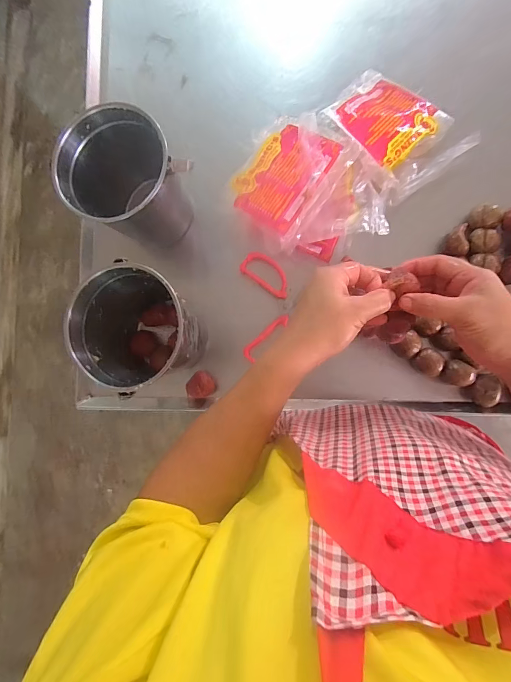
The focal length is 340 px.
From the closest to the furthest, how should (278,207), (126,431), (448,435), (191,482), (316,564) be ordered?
(316,564) < (191,482) < (448,435) < (278,207) < (126,431)

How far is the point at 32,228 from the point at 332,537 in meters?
1.696

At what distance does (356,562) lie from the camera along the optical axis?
179mm

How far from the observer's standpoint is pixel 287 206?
0.424 meters

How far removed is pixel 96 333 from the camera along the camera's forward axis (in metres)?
0.418

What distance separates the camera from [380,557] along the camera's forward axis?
0.184 meters

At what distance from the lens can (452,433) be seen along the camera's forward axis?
335 millimetres

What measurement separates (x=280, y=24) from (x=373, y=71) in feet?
0.504

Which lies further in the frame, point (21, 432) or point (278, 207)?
point (21, 432)

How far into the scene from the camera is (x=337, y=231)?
1.424 feet

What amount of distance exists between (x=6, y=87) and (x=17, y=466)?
1.608 metres

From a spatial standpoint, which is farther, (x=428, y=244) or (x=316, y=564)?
(x=428, y=244)

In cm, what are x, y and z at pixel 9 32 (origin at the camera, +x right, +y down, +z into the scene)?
(-104.8, -131.0, 146.2)

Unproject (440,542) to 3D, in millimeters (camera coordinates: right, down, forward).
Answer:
(104, 113, 193)

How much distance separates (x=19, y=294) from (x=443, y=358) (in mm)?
1580

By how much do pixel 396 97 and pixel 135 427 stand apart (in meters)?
1.239

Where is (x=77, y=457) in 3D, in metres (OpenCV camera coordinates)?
(-0.677, 0.443, 1.304)

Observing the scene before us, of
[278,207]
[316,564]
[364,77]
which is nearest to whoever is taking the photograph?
[316,564]

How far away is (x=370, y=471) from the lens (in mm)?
243

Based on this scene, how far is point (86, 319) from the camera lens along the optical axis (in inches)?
15.69

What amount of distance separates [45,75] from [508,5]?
174.3 centimetres

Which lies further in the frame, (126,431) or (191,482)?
(126,431)

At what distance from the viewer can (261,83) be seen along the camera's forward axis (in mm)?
495
